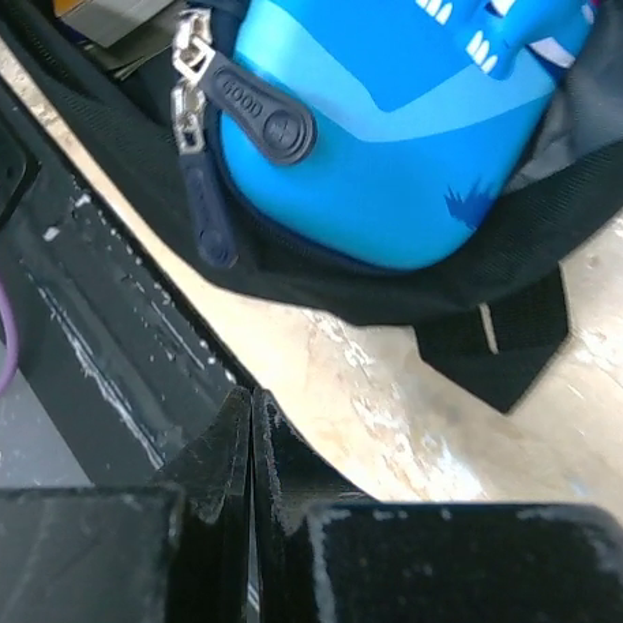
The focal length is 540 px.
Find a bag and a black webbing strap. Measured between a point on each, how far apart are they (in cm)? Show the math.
Bag: at (608, 135), depth ~ 13.9 cm
Black webbing strap: at (496, 371), depth ~ 19.9 cm
Gap across the image ~ 6.6 cm
Depth gap = 19.9 - 13.9 = 6.0 cm
Total distance = sqrt(gap across the image**2 + depth gap**2) = sqrt(6.6**2 + 6.0**2) = 8.9 cm
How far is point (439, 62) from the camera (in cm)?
13.2
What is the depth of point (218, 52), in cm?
11.7
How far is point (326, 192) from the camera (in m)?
0.134
